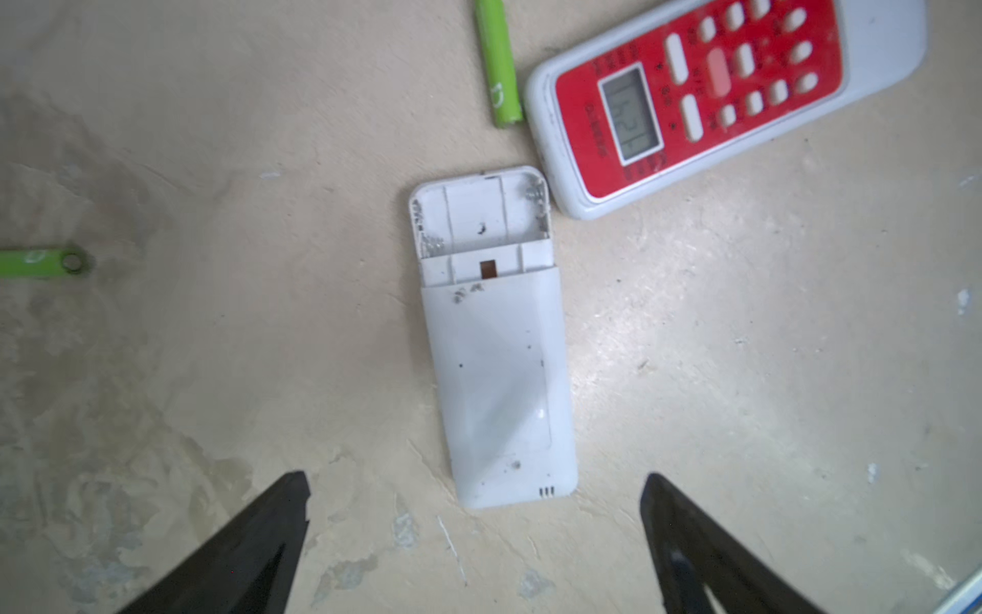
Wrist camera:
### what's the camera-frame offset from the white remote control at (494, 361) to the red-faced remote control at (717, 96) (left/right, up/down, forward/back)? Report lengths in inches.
right: 3.0, up: 3.5, back: 0.6

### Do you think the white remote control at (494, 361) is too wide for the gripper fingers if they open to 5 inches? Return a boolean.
false

